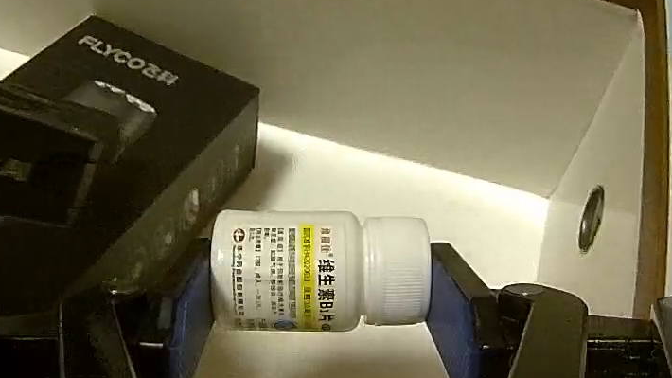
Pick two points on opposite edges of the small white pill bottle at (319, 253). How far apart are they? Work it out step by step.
True size ~ 2.2 cm
Edges: (319, 330), (320, 212)
Size in pixels = sqrt((320 - 319)**2 + (330 - 212)**2) = 118 px
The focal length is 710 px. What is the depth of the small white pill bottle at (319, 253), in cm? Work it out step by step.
Distance from the camera = focal length * true size / size in pixels = 710 * 2.2 / 118 = 13.2 cm
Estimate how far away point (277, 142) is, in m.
0.28
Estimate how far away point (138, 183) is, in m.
0.21
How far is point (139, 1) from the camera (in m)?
0.25
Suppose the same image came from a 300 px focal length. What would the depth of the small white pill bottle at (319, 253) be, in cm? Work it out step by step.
Distance from the camera = focal length * true size / size in pixels = 300 * 2.2 / 118 = 5.6 cm
